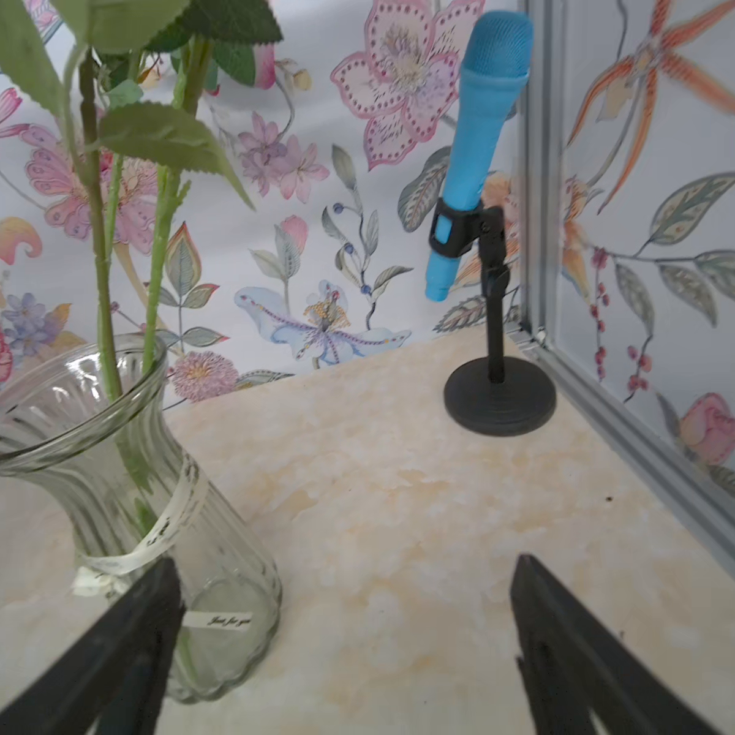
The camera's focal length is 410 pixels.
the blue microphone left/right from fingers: 10.4 cm right
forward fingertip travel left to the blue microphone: 28.1 cm
